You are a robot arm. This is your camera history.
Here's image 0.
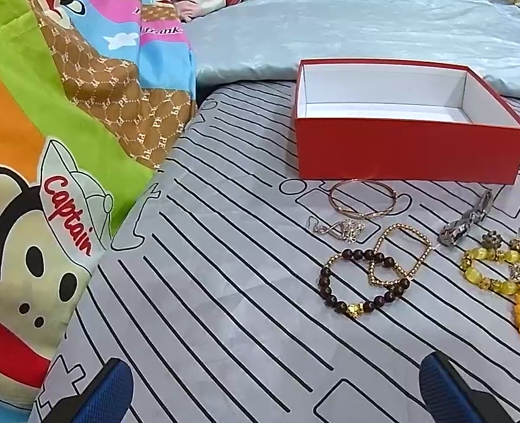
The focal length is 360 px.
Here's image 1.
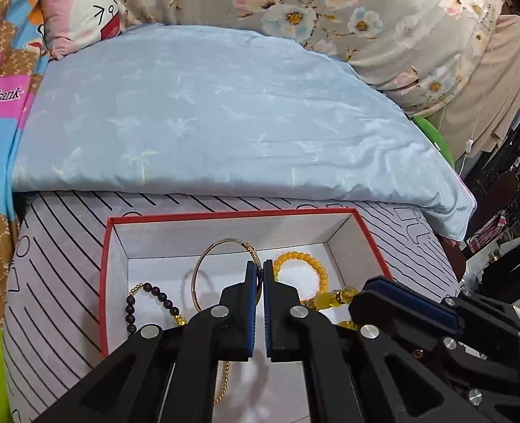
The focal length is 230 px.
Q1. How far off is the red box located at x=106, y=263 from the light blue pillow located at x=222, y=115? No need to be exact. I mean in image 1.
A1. approx. 26 centimetres

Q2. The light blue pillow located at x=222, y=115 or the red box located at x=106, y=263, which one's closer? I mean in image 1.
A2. the red box

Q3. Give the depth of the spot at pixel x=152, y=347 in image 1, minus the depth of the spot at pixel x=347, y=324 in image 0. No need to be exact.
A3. -16 centimetres

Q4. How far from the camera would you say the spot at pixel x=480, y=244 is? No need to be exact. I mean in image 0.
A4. approx. 25 centimetres

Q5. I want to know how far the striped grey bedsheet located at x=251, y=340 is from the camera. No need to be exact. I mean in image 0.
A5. approx. 22 centimetres

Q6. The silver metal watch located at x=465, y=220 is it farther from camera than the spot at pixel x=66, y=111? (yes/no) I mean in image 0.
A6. no

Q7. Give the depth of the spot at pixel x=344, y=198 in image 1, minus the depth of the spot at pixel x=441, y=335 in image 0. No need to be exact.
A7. 11 centimetres

